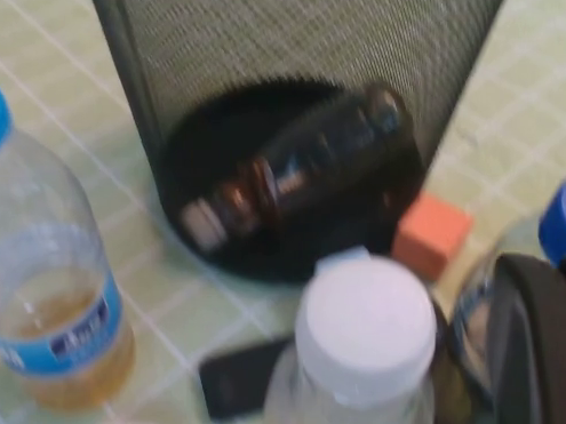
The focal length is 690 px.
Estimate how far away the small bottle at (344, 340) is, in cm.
19.2
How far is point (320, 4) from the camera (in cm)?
25.4
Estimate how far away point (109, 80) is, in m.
0.554
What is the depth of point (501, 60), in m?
0.556
